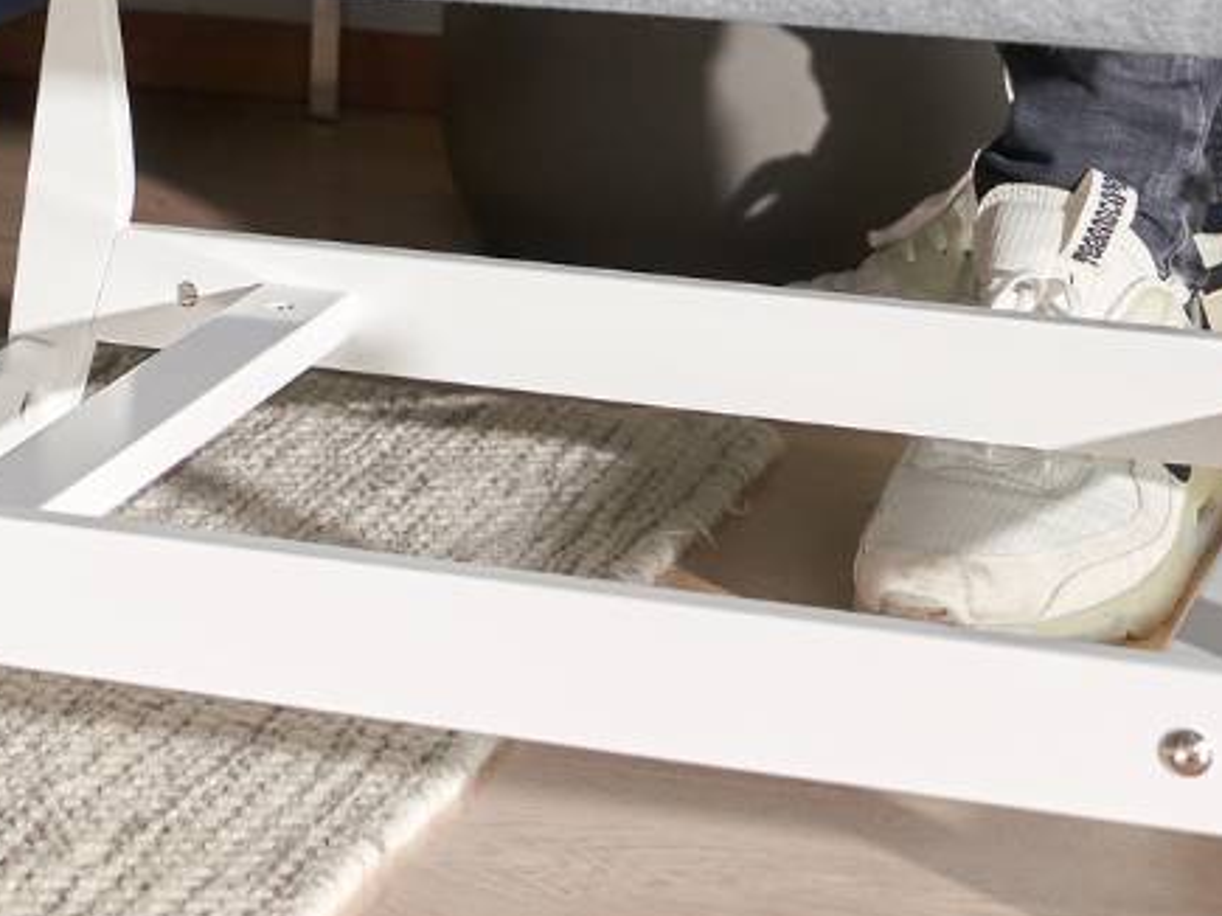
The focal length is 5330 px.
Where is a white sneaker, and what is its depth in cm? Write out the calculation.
Position in the image: (1046, 501)
Endpoints: (1015, 627), (1094, 172)
Span in pixels = √((1094 − 1015)² + (627 − 172)²) = 462 px
Physical span ≈ 18.1 cm
Distance = focal length × physical span / span in pixels = 5330 × 18.1 / 462 = 208.8 cm
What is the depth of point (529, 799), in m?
1.939
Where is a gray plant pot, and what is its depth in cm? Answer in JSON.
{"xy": [695, 94], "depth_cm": 252.8}
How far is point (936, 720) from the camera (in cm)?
171.1
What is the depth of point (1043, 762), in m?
1.705
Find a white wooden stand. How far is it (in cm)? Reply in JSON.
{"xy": [712, 664], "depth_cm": 172.4}
